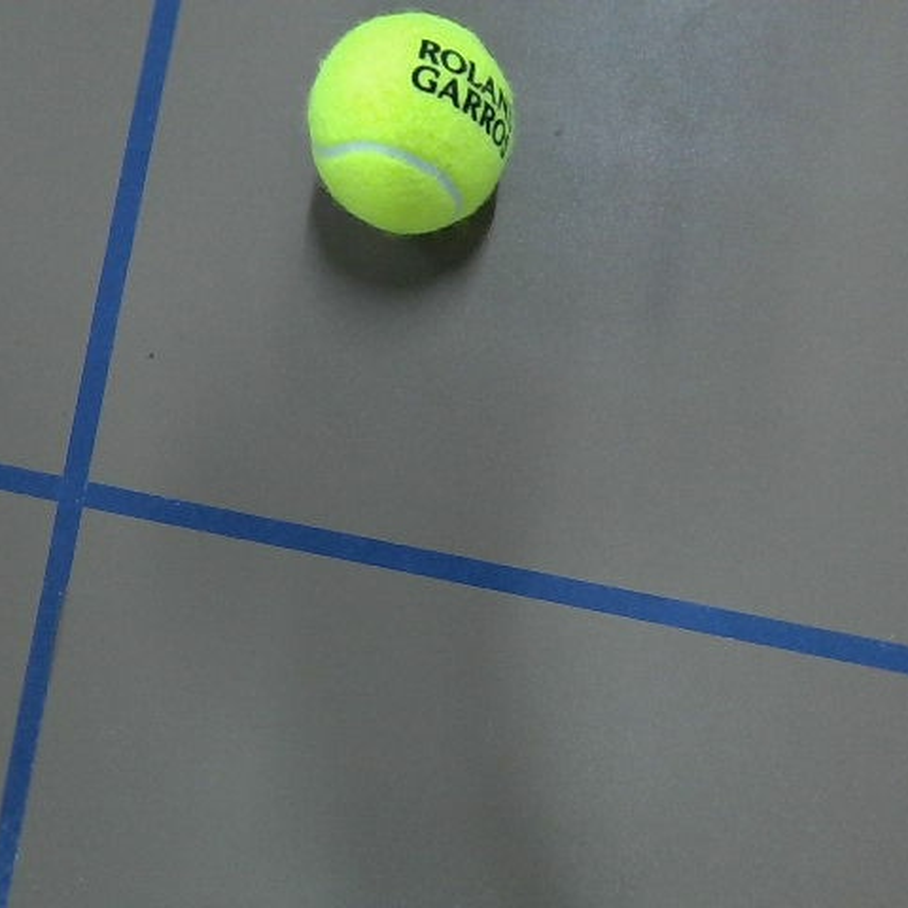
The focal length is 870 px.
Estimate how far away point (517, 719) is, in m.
0.328
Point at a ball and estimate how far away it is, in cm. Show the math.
Pixel: (409, 108)
Edges: (309, 122), (513, 122)
Span in the image = 513 - 309 = 204 px
Physical span: about 6.6 cm
Distance = focal length * physical span / span in the image = 870 * 6.6 / 204 = 28.1 cm
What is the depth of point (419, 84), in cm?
26.3
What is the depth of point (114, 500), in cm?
34.0
